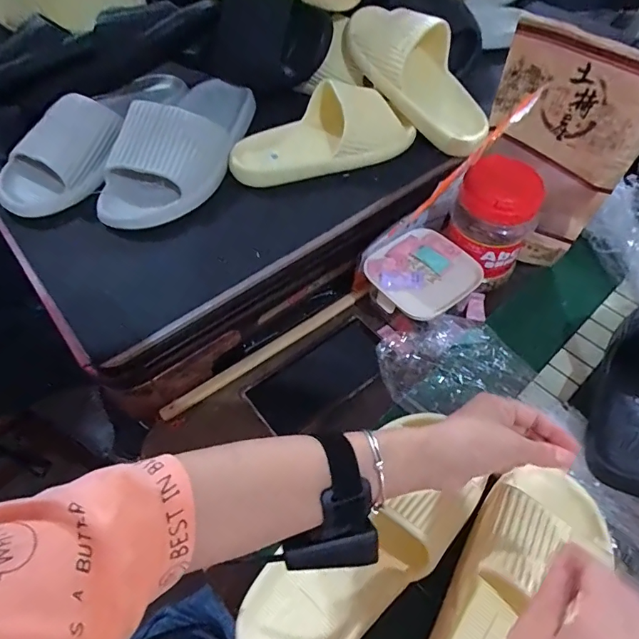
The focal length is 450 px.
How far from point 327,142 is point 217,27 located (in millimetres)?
206

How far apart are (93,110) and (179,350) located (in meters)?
0.303

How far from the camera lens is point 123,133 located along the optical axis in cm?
51.4

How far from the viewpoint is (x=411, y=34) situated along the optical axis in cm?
53.5

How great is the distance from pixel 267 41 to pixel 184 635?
0.678m

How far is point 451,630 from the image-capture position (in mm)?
343

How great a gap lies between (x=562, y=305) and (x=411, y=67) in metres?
0.345

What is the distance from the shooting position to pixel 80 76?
1.880 feet

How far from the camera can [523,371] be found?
1.602 feet

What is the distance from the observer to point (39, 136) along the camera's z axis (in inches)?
20.70

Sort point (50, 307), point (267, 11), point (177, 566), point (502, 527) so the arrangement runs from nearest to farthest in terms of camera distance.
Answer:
point (177, 566)
point (502, 527)
point (50, 307)
point (267, 11)

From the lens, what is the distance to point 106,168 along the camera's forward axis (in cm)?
49.5

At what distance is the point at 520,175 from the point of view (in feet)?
1.580

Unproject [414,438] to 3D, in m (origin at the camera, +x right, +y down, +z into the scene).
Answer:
(0.067, 0.084, 0.318)

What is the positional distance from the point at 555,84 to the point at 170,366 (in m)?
0.507

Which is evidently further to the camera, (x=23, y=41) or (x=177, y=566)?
(x=23, y=41)

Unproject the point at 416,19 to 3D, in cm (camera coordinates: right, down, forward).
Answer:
(12.0, -37.1, 55.5)

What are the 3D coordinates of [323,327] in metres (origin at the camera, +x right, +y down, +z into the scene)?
(0.005, 0.010, 0.543)

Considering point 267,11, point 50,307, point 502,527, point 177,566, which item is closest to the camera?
point 177,566

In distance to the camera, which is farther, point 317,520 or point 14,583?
point 317,520

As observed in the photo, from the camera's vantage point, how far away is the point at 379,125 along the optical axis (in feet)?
1.790

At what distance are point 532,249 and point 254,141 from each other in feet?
1.224

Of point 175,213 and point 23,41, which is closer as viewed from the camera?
point 175,213
